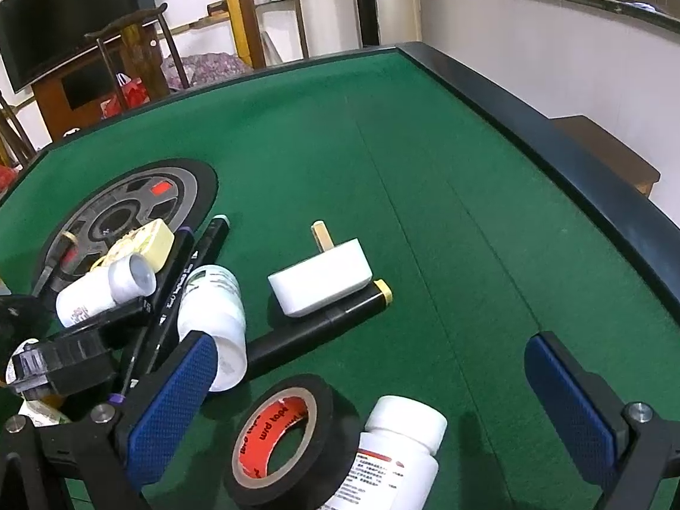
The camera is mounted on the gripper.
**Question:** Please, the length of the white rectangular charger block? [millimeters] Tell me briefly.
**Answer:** That's around 50 millimeters.

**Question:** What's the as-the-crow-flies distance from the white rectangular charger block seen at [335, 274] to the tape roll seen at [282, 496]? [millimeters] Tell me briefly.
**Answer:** Just about 114 millimeters.

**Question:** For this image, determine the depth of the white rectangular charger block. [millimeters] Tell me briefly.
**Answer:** It's roughly 185 millimeters from the lens.

